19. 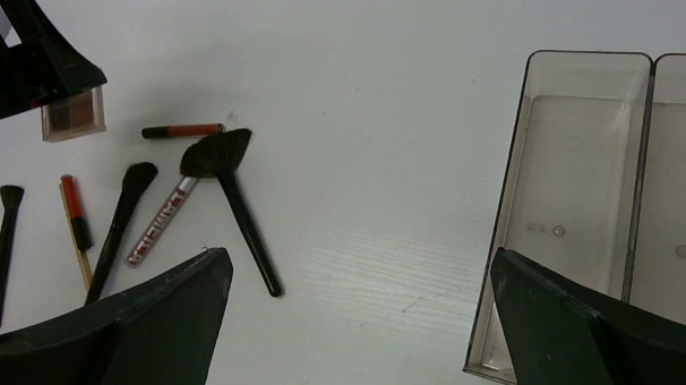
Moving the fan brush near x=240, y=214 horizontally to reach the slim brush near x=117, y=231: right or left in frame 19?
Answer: left
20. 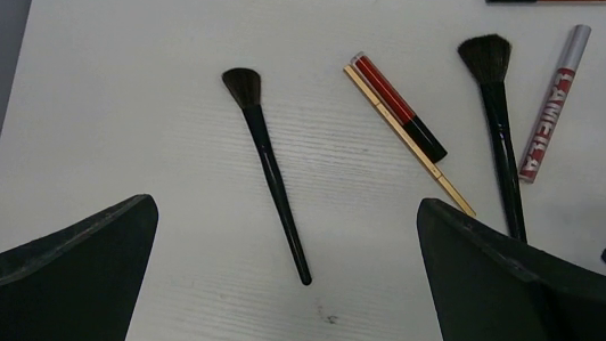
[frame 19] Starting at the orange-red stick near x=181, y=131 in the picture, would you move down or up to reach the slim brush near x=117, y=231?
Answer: down
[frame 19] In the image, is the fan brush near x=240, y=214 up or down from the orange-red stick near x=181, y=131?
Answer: down
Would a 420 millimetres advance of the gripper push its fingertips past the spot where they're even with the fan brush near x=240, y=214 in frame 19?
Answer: Yes
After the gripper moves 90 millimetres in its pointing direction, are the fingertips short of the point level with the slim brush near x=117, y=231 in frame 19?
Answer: Yes
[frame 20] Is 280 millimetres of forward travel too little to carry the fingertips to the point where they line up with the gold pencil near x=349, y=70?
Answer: No
